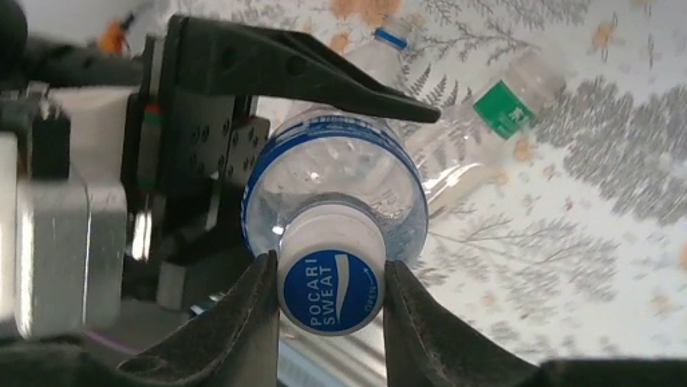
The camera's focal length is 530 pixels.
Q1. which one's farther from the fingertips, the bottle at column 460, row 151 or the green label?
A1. the bottle

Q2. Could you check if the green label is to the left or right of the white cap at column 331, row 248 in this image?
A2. right

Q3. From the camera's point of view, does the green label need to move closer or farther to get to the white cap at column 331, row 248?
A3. closer

